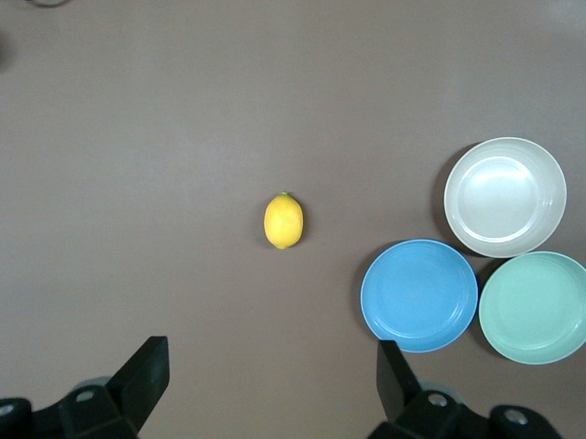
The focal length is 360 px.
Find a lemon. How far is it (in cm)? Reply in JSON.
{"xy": [285, 220], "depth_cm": 54.3}
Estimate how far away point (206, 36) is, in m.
0.590
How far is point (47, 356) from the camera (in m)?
0.661
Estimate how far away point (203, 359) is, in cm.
65.1
